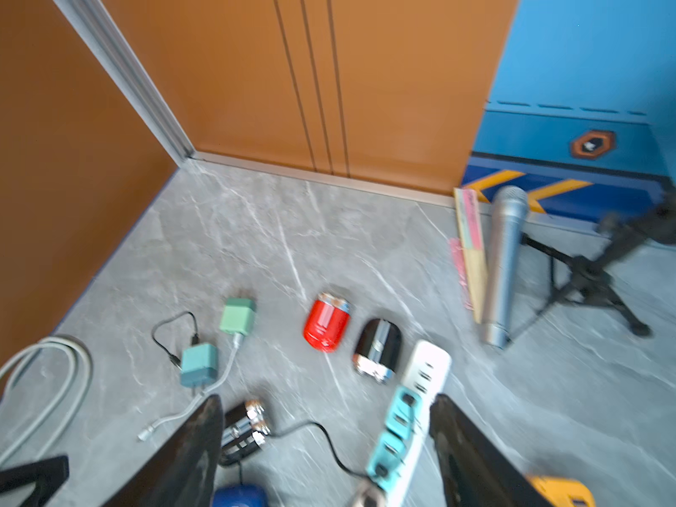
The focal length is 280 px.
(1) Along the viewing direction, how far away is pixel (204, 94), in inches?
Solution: 20.4
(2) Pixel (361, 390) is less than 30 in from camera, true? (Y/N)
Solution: Y.
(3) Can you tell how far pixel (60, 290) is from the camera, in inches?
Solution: 19.0
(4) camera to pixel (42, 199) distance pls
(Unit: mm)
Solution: 435
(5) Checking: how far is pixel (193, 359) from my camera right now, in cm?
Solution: 38.4
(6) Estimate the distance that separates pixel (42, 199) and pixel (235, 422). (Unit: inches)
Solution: 17.9
